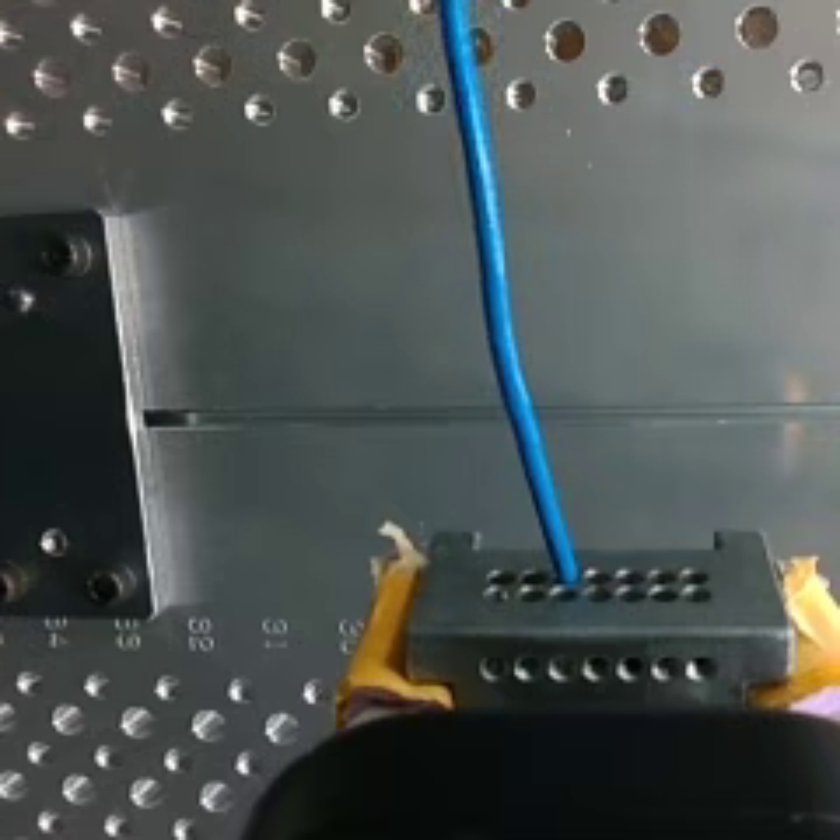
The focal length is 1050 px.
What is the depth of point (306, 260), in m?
0.243
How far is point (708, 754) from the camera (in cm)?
8.1
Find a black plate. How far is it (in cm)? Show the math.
Location: (40, 411)
Endpoints: (9, 213), (61, 613)
Apparent size = √((61 − 9)² + (613 − 213)²) = 403 px
Real size ≈ 9.8 cm
Depth = focal length × real size ÷ apparent size = 1050 × 9.8 ÷ 403 = 25.5 cm
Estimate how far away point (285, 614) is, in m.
0.262
